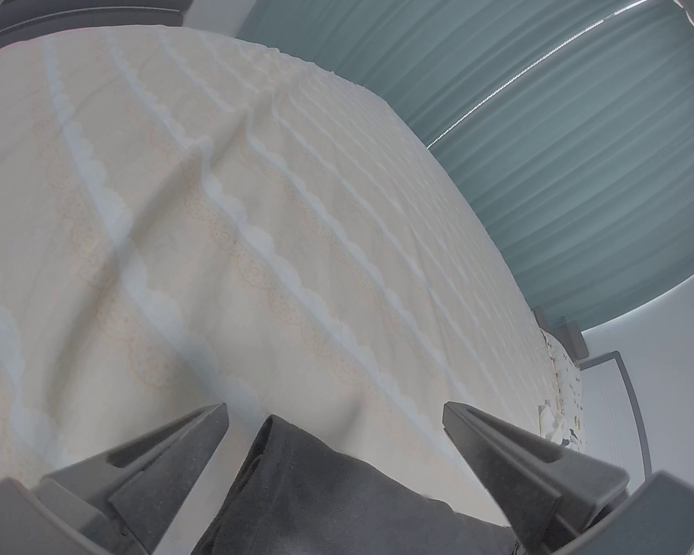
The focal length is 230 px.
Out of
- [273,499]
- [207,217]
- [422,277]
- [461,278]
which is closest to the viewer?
[273,499]

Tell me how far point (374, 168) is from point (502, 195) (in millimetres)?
1241

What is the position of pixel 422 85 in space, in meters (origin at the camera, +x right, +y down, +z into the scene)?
(0.426, -1.063, 1.065)

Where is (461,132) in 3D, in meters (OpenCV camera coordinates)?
(0.636, -0.803, 1.122)

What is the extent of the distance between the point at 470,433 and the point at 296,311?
11.2cm

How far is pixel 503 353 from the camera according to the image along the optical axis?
407 mm

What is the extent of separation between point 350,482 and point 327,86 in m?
0.66

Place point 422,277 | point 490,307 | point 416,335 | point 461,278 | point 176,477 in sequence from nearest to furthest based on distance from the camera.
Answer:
point 176,477
point 416,335
point 422,277
point 461,278
point 490,307

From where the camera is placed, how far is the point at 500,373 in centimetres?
35.1

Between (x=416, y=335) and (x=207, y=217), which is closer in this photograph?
(x=207, y=217)

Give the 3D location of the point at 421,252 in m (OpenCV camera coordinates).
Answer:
(0.102, -0.035, 0.315)

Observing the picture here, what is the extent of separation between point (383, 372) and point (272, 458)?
0.342 ft

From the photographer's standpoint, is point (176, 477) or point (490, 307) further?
point (490, 307)

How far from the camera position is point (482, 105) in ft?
3.27

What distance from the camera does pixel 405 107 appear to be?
116.6cm

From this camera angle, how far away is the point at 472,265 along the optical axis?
1.620 ft

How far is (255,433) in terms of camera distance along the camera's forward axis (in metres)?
0.09

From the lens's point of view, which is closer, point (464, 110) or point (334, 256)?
point (334, 256)

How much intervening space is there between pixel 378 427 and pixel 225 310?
12.5 centimetres

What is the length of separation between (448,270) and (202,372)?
14.06 inches

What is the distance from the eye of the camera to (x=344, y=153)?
0.30 meters

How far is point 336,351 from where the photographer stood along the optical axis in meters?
0.15

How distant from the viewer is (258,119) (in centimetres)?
20.7
